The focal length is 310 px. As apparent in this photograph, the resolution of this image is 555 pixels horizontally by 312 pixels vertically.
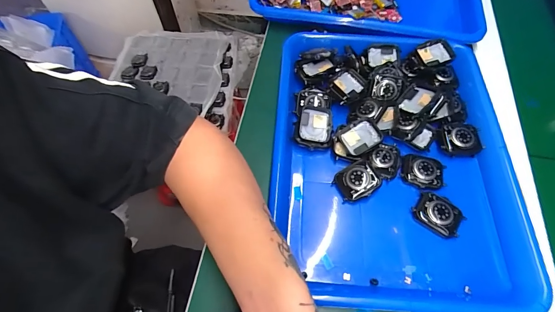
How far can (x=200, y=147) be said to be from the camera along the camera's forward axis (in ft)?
0.99

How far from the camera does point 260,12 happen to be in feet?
1.45

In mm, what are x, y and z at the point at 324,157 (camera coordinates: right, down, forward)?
(54, 2, 350)

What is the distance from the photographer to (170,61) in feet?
2.63

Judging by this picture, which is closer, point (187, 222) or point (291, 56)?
point (291, 56)

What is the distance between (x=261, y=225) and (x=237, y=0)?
136.2 cm

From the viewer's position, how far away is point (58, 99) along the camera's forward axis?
24.0 cm

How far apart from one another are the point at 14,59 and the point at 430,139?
39.5cm

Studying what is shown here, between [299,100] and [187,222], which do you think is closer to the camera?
[299,100]

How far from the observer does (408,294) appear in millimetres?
272

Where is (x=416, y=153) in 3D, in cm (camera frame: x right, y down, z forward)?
(15.8, -0.3, 34.5)

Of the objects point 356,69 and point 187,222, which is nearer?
point 356,69

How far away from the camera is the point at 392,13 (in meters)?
0.45

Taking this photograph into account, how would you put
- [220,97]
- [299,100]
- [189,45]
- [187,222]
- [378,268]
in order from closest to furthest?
[378,268] → [299,100] → [220,97] → [189,45] → [187,222]

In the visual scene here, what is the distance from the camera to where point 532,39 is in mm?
626

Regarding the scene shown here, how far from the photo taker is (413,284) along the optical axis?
0.29 meters

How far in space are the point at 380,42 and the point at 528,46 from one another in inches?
17.84

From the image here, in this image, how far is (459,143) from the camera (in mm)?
341

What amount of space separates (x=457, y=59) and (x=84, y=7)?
133.6 cm

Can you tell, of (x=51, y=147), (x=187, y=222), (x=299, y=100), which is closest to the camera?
(x=51, y=147)

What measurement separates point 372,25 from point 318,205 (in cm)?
26.2

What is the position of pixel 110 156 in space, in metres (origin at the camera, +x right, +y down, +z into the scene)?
(-0.150, 0.000, 0.274)

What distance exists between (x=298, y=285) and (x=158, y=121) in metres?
0.20
